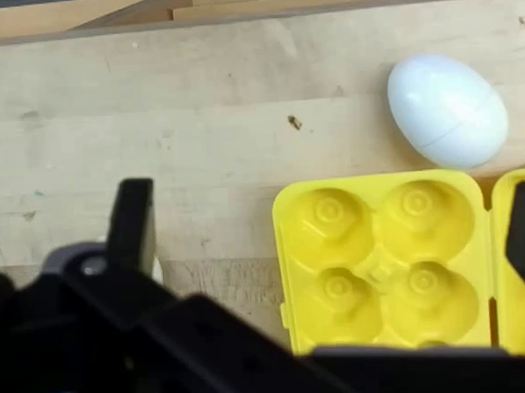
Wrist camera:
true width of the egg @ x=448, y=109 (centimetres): 4
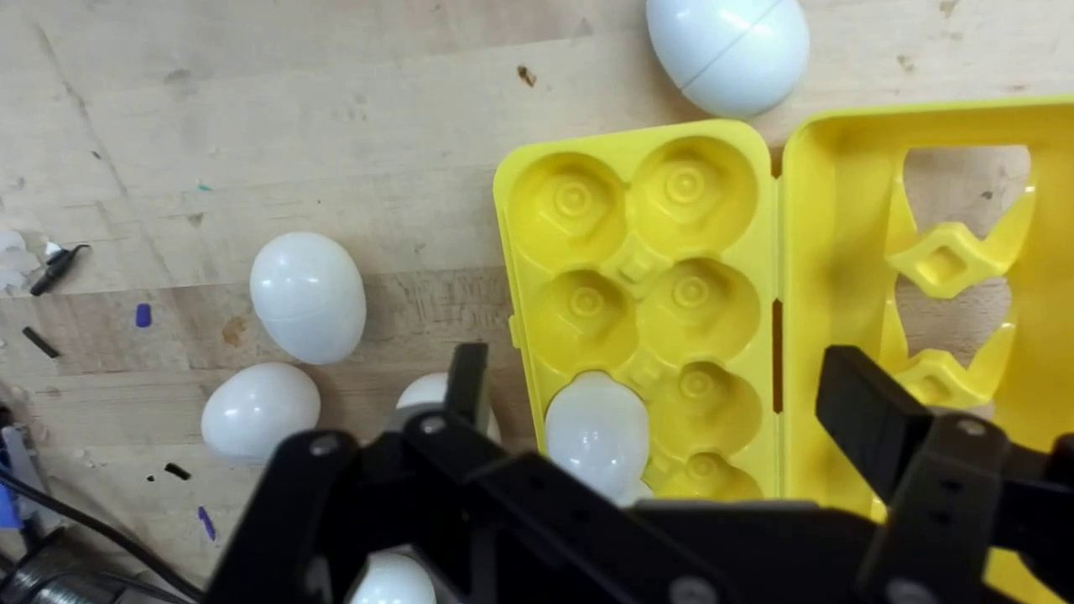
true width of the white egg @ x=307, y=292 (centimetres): 4
